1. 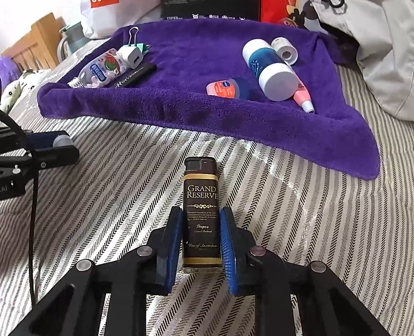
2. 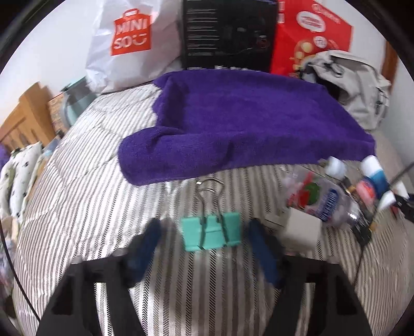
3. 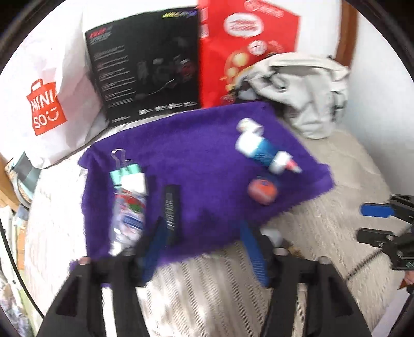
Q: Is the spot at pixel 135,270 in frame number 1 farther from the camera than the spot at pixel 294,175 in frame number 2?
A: no
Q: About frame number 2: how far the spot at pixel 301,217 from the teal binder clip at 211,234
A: 2.6 in
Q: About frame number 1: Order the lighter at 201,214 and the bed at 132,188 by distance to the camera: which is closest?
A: the lighter
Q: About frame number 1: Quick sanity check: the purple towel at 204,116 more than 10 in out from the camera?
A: no
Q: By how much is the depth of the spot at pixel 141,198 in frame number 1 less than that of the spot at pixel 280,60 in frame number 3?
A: 2.1 in
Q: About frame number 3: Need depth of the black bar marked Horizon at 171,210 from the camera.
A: 7.1 in
